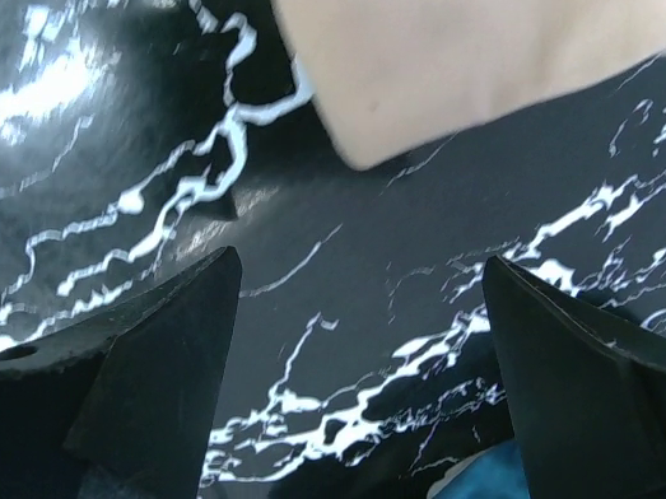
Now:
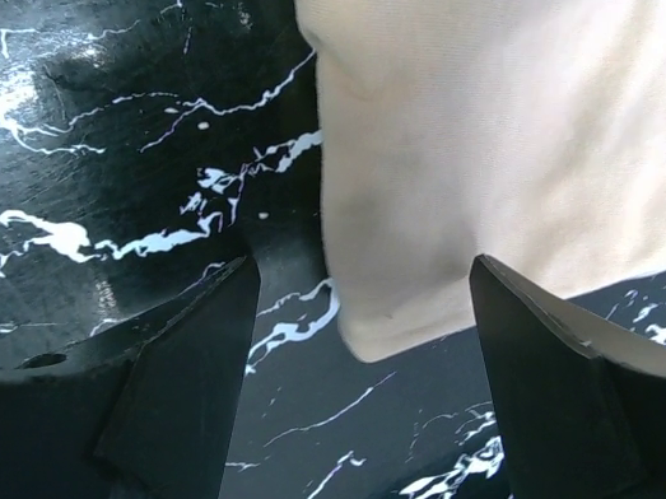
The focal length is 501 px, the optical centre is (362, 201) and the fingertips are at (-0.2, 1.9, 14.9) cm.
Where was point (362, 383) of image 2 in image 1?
[305, 242]
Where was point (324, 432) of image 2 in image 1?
[279, 296]
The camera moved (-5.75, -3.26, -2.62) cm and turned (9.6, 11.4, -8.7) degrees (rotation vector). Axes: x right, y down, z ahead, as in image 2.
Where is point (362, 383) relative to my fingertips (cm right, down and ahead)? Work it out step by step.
Match in image 1: (305, 242)
Lens distortion: small
Without the rotation = (305, 242) rotated by (-9.6, -11.4, 8.7) degrees = (185, 315)
Parallax in x = 185 - 362 = -177 px
Pixels from centre = 185 - 362 = -177 px
Depth = (focal length * move right - pixels from centre * move ahead) / parallax = (501 * (-5.75) - (-177) * (-2.62)) / (-177) = (-2880.75 - 463.74) / (-177) = -3344.49 / (-177) = 18.9 cm
Right of the camera = (x - centre x) * depth / focal length = (362 - 362) * 18.9 / 501 = 0.0 cm
Down from the camera = (y - centre y) * depth / focal length = (383 - 201) * 18.9 / 501 = 6.9 cm
From the fingertips = (right, down, depth) - fingertips = (0.0, 6.9, 18.9) - (-0.2, 1.9, 14.9) = (0.2, 5.0, 4.0) cm
Between the fingers? no
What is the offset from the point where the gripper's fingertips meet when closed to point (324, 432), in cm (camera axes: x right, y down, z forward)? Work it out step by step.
Match in image 1: (279, 296)
Lens distortion: small
Without the rotation = (279, 296) rotated by (-9.6, -11.4, 8.7) degrees = (143, 372)
Parallax in x = 143 - 324 = -181 px
Pixels from centre = 143 - 362 = -219 px
Depth = (focal length * move right - pixels from centre * move ahead) / parallax = (501 * (-5.75) - (-219) * (-2.62)) / (-181) = (-2880.75 - 573.78) / (-181) = -3454.53 / (-181) = 19.1 cm
Right of the camera = (x - centre x) * depth / focal length = (324 - 362) * 19.1 / 501 = -1.4 cm
Down from the camera = (y - centre y) * depth / focal length = (432 - 201) * 19.1 / 501 = 8.8 cm
From the fingertips = (right, down, depth) - fingertips = (-1.4, 8.8, 19.1) - (-0.2, 1.9, 14.9) = (-1.2, 6.9, 4.2) cm
Between the fingers? no
